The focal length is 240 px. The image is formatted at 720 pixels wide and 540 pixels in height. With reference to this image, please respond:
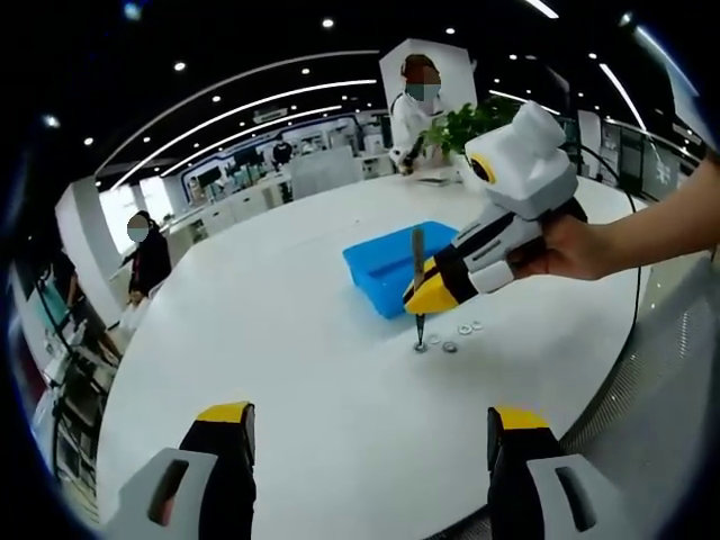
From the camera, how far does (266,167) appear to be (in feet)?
14.735

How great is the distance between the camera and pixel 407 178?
38.68 inches

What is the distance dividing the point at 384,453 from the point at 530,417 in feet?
0.424

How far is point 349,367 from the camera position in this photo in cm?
24.2

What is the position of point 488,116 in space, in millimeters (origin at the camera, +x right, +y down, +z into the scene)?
(343, -519, 501)

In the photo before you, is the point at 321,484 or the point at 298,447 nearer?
the point at 321,484

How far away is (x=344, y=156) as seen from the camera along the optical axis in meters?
1.565

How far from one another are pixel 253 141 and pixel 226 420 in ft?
19.715

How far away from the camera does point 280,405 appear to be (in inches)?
8.37

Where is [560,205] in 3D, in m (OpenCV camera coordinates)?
(0.132, -0.060, 0.120)

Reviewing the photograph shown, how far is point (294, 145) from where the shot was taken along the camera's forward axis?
446.5 cm

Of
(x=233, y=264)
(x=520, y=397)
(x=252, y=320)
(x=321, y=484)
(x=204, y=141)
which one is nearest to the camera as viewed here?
(x=321, y=484)

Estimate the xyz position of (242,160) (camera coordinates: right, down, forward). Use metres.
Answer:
(-3.018, -3.019, 4.257)

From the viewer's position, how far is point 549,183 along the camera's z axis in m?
0.113

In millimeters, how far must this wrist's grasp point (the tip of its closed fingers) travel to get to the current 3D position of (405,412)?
93

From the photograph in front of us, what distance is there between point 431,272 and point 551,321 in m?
0.178

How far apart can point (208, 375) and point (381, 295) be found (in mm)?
262

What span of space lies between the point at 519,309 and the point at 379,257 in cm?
22.0

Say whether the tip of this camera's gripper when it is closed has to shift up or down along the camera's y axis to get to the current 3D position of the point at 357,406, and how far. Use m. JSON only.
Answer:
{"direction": "down", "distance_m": 0.050}

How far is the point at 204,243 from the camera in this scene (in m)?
0.838

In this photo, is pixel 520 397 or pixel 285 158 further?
pixel 285 158

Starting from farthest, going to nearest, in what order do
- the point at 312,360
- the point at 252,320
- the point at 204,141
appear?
the point at 204,141 > the point at 252,320 > the point at 312,360

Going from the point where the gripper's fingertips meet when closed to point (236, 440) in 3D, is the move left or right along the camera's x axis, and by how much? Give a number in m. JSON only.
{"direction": "left", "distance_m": 0.053}

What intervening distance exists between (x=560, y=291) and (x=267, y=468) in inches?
16.28

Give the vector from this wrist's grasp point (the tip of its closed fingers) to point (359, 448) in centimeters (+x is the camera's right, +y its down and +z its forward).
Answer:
(-1.5, 7.4, 5.3)

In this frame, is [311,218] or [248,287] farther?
[311,218]

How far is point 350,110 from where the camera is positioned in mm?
4280
